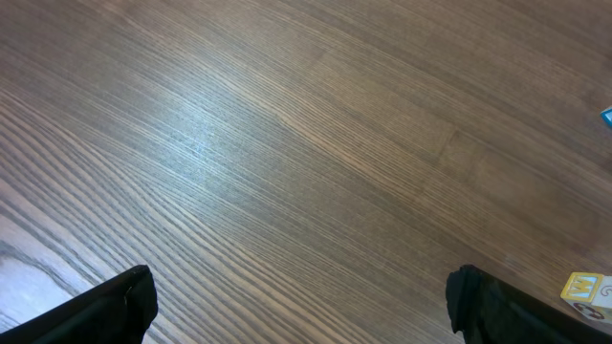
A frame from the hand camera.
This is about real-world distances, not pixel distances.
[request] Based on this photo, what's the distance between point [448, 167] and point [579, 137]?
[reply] Roughly 0.161 m.
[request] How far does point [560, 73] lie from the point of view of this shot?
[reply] Roughly 0.360 m.
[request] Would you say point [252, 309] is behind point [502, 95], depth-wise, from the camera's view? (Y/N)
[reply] N.
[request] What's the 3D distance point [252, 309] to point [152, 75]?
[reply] Roughly 0.254 m.
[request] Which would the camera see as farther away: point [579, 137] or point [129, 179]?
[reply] Point [579, 137].
